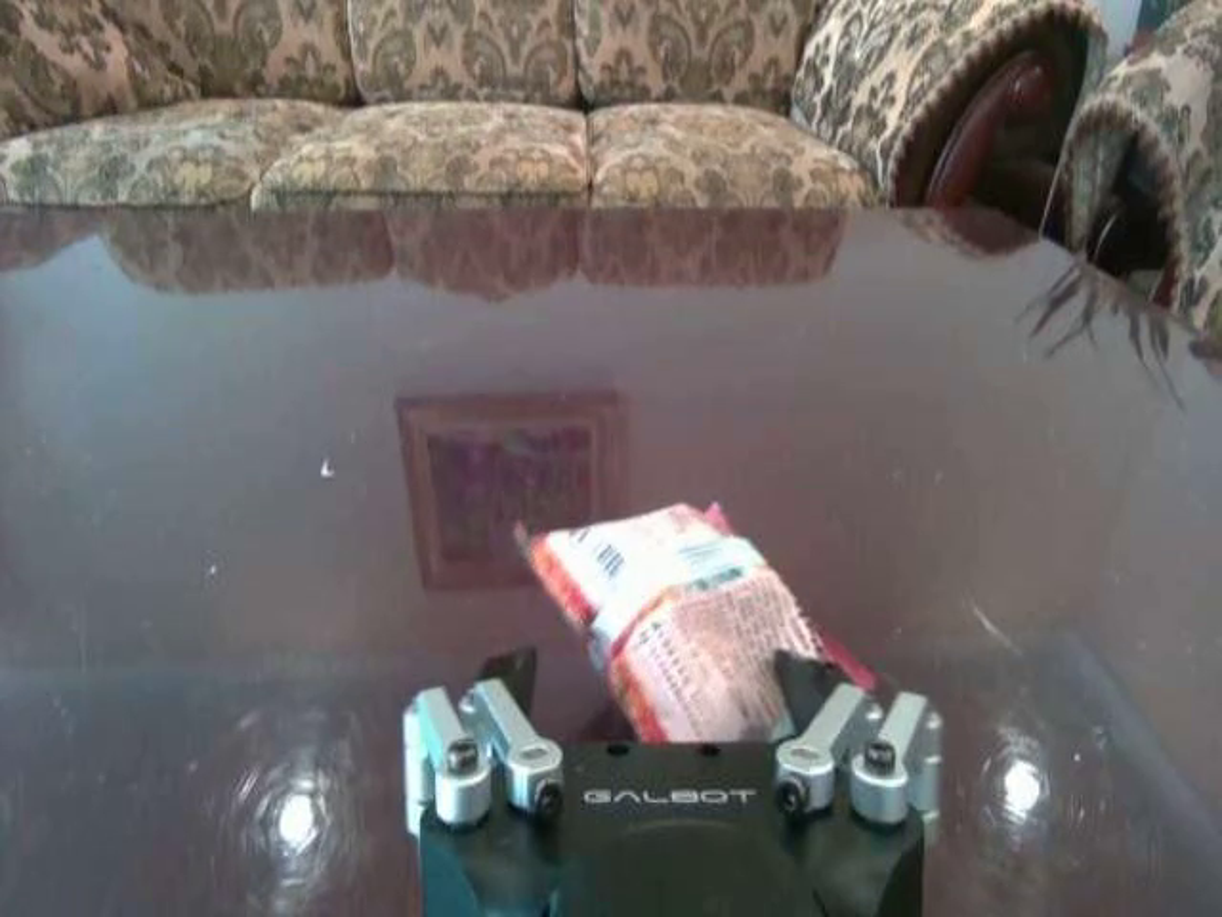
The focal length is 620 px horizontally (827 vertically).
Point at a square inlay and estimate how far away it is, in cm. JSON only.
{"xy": [512, 484], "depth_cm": 35.5}
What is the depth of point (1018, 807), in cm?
22.6
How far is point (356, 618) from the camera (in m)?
0.280
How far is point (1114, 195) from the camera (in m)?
0.985
